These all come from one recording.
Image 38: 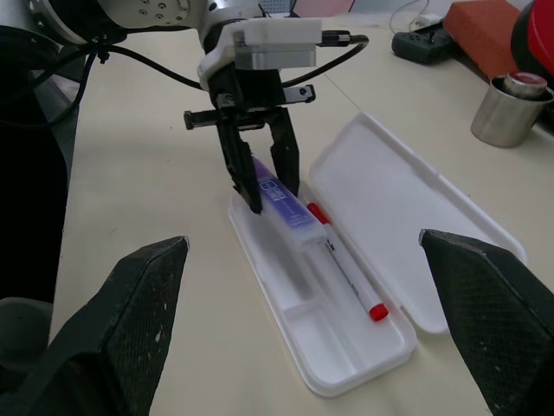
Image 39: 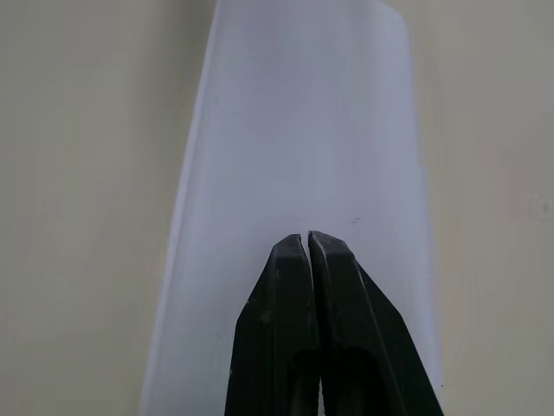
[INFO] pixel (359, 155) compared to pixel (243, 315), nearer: pixel (243, 315)
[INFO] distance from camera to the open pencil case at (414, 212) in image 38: 0.276 m
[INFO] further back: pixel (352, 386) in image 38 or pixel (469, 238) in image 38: pixel (352, 386) in image 38
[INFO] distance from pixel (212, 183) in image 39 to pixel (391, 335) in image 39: 0.067 m
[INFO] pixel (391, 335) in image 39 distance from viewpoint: 0.062 m
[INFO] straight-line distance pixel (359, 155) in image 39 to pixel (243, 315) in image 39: 0.086 m
